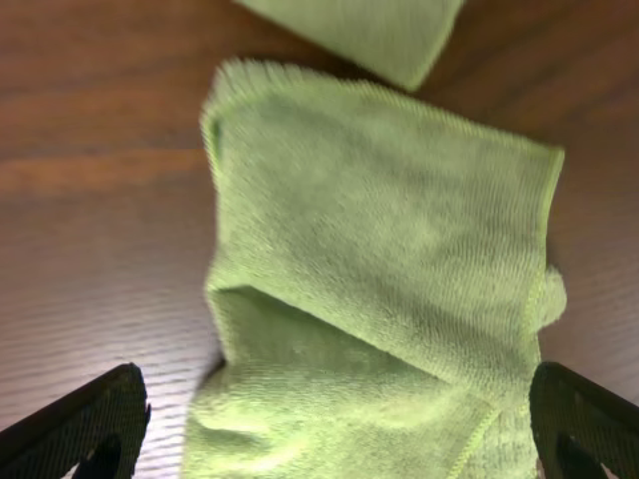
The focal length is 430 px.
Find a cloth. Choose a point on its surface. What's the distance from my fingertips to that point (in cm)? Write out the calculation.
Where the fingertips would meet: at (330, 396), depth: about 9.5 cm
Cloth: at (384, 288), depth: about 17.9 cm
Forward = object depth - fingertip depth = 17.9 - 9.5 = 8.4 cm
Right of the fingertips: about 2.2 cm
Down from the fingertips: about -1.4 cm
Straight-line distance = sqrt(forward^2 + right^2 + down^2) = sqrt(8.4^2 + 2.2^2 + (-1.4)^2) = 8.8 cm
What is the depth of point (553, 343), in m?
0.218
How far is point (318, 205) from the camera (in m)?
0.177
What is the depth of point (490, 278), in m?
0.182
